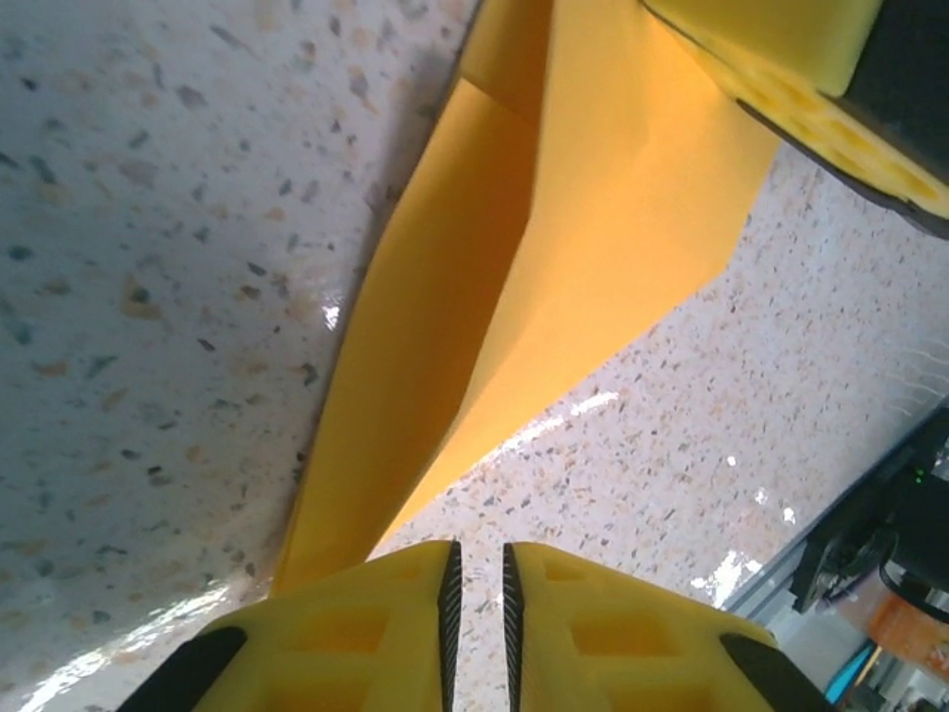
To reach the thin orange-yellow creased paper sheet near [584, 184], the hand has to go right.
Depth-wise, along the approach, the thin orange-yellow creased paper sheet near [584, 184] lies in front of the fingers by 4.0 centimeters.
